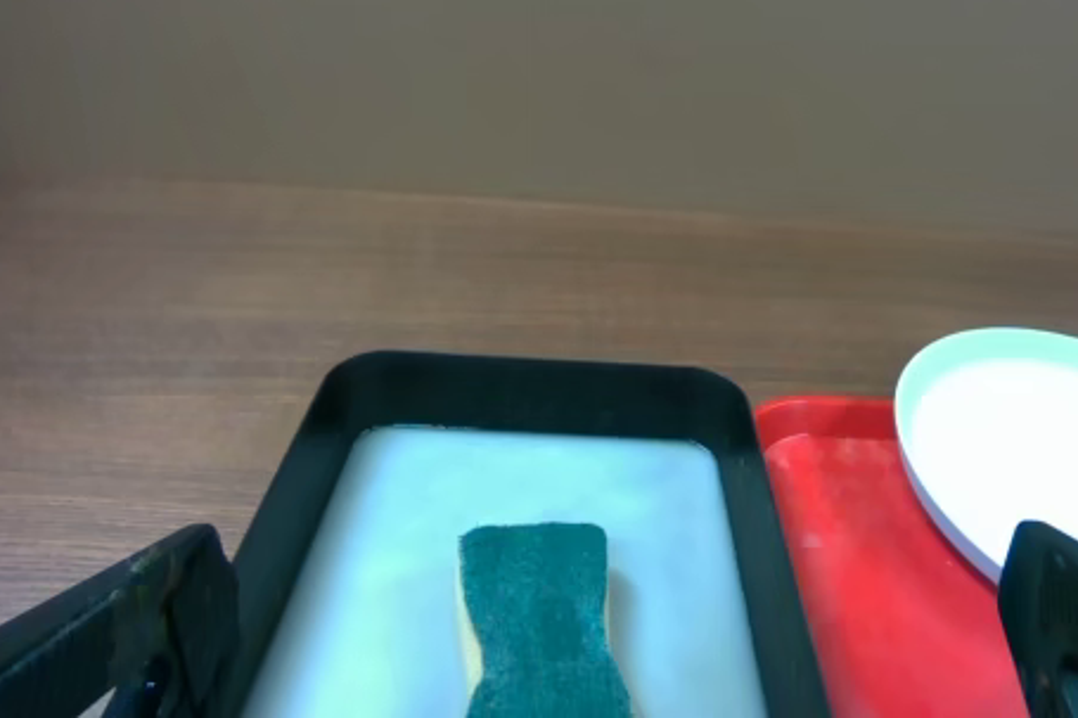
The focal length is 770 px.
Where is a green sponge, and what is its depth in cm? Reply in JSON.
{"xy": [531, 565], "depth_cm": 26.4}
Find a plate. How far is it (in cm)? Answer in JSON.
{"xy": [1057, 434], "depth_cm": 38.2}
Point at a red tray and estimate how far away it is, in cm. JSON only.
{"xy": [899, 603], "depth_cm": 29.8}
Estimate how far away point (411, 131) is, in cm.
58.7
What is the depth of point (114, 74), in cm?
55.8
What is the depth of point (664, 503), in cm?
33.1
